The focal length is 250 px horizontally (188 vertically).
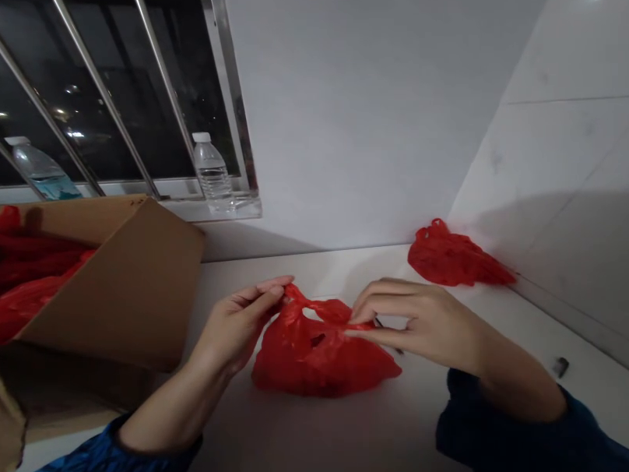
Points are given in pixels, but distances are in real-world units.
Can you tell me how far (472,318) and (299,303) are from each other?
156mm

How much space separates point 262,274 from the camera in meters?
0.648

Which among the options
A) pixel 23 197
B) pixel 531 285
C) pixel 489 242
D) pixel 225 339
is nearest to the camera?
pixel 225 339

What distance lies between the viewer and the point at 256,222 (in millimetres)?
603

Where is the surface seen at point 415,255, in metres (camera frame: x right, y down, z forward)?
(0.272, 0.072, 0.670)

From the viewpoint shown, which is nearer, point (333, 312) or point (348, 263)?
point (333, 312)

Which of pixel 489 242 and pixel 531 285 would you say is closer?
pixel 531 285

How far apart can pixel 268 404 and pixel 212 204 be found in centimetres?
54.0

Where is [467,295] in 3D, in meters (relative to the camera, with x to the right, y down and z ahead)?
(0.339, 0.176, 0.547)

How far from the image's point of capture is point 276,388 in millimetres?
313

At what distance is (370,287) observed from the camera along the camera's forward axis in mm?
225

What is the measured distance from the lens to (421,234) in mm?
724

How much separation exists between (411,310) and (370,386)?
24.1 cm

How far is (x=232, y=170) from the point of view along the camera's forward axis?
0.748 metres

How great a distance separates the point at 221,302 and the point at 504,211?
0.627 m

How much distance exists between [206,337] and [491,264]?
622 mm

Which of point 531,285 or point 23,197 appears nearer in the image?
point 531,285

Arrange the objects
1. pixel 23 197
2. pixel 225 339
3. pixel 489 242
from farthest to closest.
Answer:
pixel 23 197 > pixel 489 242 > pixel 225 339

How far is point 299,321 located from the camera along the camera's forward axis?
0.862ft

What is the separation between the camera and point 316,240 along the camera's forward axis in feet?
2.128

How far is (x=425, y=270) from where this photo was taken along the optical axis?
0.602 m

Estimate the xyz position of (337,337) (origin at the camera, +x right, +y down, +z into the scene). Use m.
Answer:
(0.023, 0.136, 0.243)

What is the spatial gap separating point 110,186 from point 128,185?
0.163 feet
